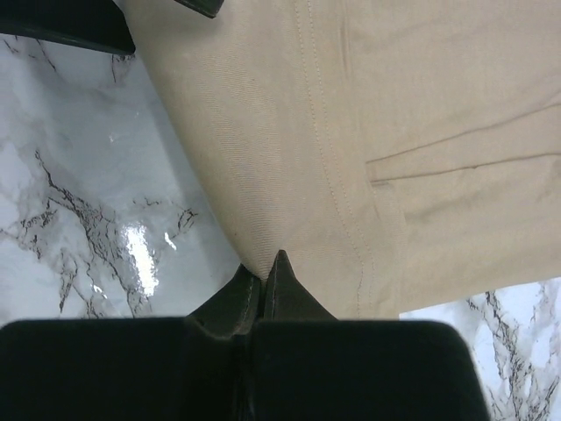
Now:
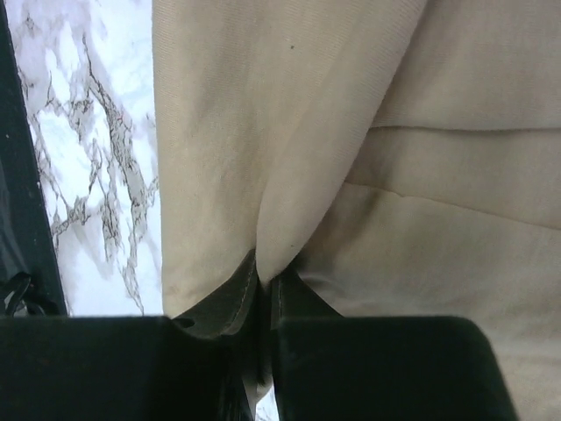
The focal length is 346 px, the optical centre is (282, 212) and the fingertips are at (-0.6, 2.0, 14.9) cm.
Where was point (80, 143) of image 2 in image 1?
[40, 261]
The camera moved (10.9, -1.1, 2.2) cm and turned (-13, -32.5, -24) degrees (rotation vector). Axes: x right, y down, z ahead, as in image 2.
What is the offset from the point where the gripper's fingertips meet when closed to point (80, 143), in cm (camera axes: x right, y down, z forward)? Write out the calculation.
In image 1: (40, 261)
Lens distortion: small
Corrected for the turn = (40, 261) rotated by (13, 32.5, 24) degrees = (277, 132)
Shift in x = 277 - 80 = 197 px
Pixels from centre = 277 - 282 = -5 px
Depth = (focal length * move right - pixels from centre * move ahead) / shift = (346 * 10.9 - (-5) * 2.2) / 197 = (3771.4 - (-11)) / 197 = 3782.4 / 197 = 19.2 cm
Right of the camera: about -11.4 cm
Down from the camera: about -3.9 cm
From the fingertips = (right, down, depth) - fingertips = (-11.4, -3.9, 19.2) - (-0.6, 2.0, 14.9) = (-10.8, -5.9, 4.3) cm
Between the fingers? no
